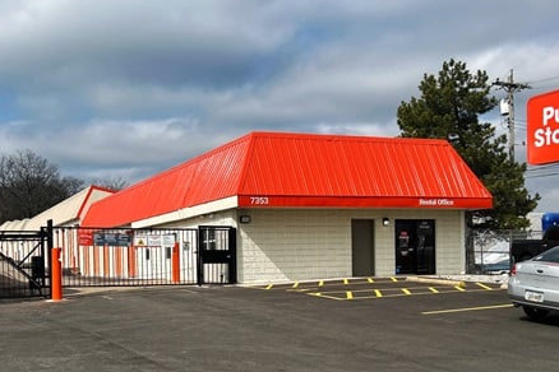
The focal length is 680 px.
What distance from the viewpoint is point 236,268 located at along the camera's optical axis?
22767 mm

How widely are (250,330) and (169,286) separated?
10793 millimetres

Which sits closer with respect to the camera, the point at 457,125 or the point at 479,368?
the point at 479,368

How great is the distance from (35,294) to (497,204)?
78.8 feet

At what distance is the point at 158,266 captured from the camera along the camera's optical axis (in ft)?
102

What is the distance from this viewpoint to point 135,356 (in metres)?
9.49

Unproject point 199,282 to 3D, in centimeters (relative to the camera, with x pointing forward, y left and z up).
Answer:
(2206, 259, -313)

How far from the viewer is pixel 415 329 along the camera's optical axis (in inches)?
486

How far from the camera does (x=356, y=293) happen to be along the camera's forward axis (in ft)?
60.9

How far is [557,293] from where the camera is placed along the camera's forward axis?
12790mm

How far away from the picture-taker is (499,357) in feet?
32.5

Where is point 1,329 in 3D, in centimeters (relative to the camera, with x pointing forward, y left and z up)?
(1223, 509, -264)

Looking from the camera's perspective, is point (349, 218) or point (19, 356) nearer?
point (19, 356)

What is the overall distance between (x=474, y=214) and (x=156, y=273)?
1635 cm

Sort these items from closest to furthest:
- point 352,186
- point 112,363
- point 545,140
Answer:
point 112,363
point 545,140
point 352,186

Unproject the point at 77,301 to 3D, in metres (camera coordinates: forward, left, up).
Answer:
(17.36, 5.22, -2.99)

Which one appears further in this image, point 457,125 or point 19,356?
point 457,125

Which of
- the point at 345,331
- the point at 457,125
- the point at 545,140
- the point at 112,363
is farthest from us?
the point at 457,125

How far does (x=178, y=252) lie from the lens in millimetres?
25042

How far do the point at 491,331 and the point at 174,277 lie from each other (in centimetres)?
1522

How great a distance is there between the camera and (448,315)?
14.3 meters

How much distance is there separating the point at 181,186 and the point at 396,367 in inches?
851

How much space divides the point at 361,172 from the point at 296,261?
392 cm
